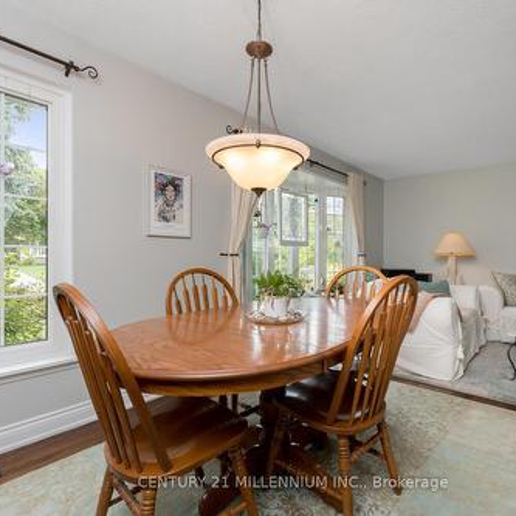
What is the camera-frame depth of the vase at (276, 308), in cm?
170.4
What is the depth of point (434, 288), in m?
4.05
